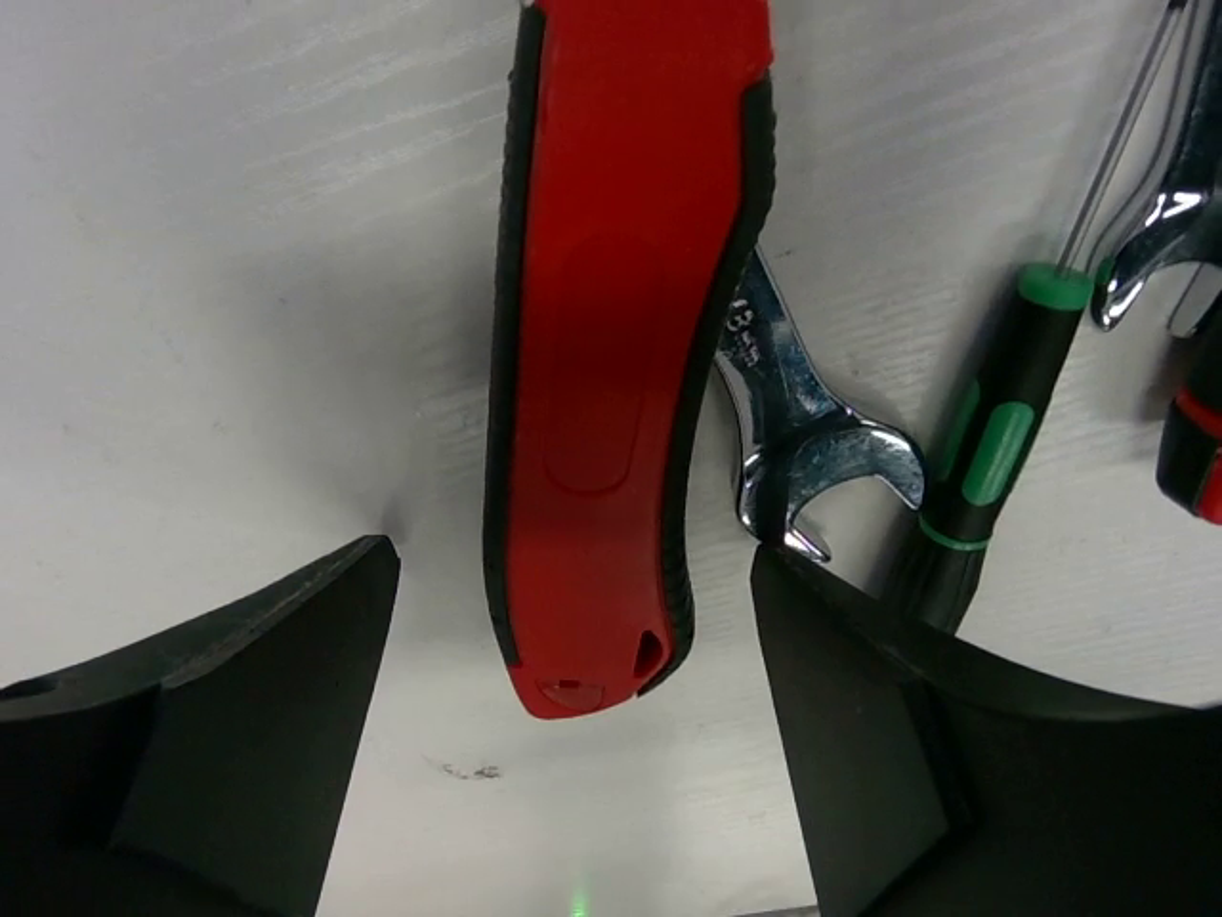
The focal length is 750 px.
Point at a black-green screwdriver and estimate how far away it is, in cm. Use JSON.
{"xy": [982, 449], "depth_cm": 12.5}
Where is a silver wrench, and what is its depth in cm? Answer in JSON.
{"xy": [802, 411], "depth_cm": 12.8}
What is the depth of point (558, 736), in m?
0.198
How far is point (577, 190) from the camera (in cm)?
8.5
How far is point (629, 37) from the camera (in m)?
0.075
